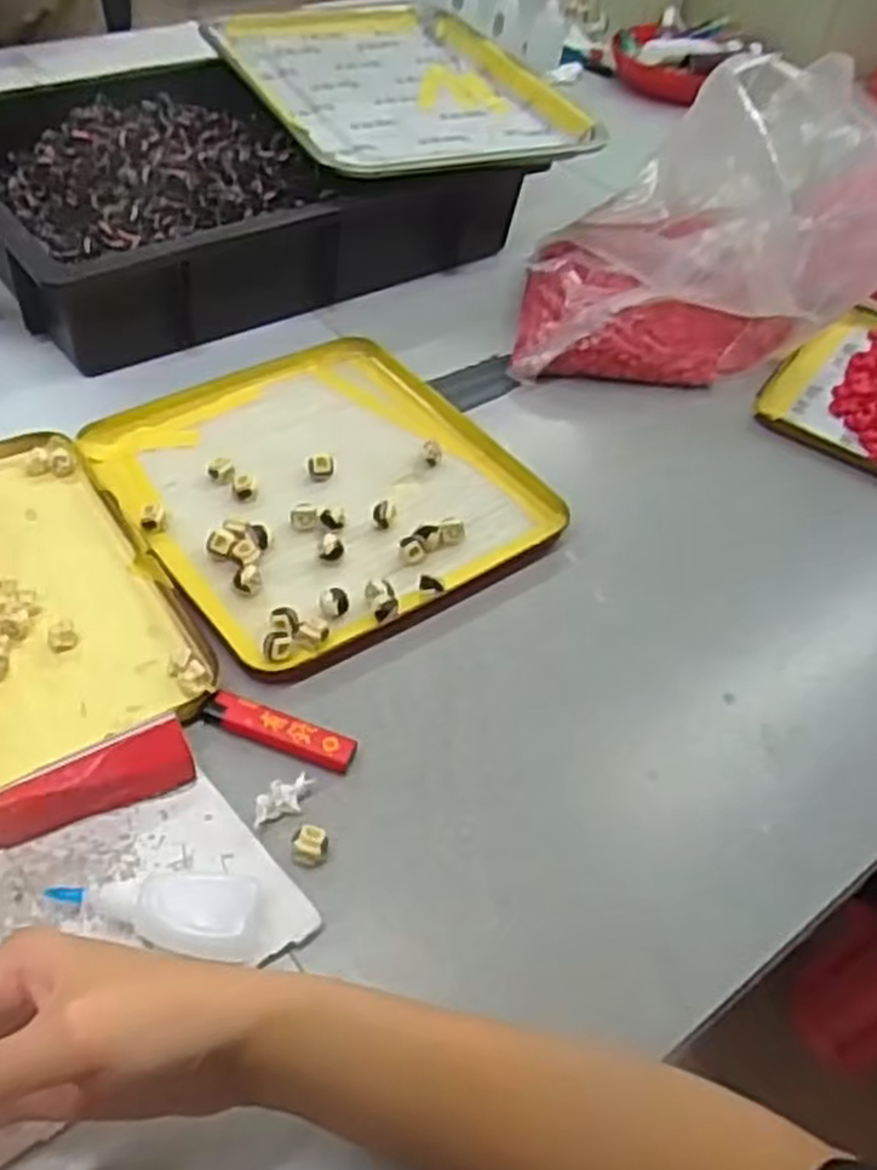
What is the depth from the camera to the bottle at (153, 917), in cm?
40.8
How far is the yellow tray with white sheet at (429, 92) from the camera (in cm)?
85.3
